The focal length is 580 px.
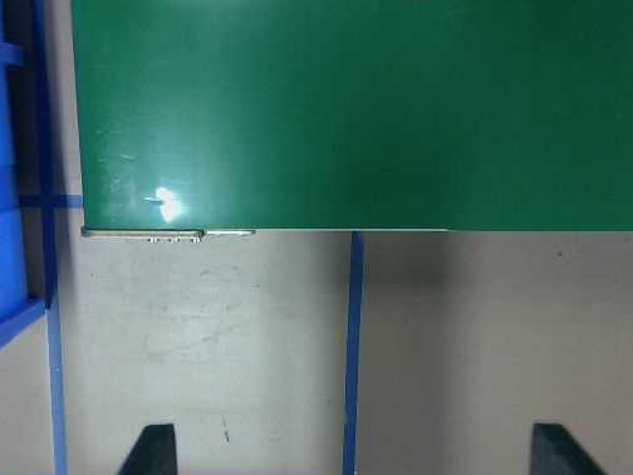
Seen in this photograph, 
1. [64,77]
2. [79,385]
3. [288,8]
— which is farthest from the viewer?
[79,385]

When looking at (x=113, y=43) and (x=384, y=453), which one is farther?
(x=384, y=453)

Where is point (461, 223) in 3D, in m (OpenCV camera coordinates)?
(0.095, -0.010, 0.384)

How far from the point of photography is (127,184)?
37.7cm

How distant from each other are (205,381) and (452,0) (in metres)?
0.338

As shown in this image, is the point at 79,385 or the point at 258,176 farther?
the point at 79,385

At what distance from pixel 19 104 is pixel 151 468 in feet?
1.276

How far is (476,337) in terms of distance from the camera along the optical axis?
0.473 meters

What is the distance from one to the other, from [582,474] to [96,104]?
0.341 meters

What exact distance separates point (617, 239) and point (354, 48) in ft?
0.864

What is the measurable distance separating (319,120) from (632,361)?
33.0 centimetres

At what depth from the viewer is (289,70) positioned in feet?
1.197

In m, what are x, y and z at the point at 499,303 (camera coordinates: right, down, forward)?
(0.146, 0.053, 0.468)

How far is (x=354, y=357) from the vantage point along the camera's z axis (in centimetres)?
47.5

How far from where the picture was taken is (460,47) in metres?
0.364

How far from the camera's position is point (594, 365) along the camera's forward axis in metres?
0.480

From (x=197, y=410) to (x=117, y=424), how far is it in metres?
0.068

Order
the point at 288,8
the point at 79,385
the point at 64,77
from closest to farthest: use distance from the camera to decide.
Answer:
the point at 288,8, the point at 64,77, the point at 79,385

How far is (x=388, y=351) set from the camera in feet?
1.556

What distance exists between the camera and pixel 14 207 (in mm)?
436

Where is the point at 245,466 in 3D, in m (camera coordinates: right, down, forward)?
(-0.059, 0.192, 0.491)

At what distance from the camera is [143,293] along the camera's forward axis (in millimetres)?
462

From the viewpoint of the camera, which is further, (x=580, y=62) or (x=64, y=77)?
(x=64, y=77)
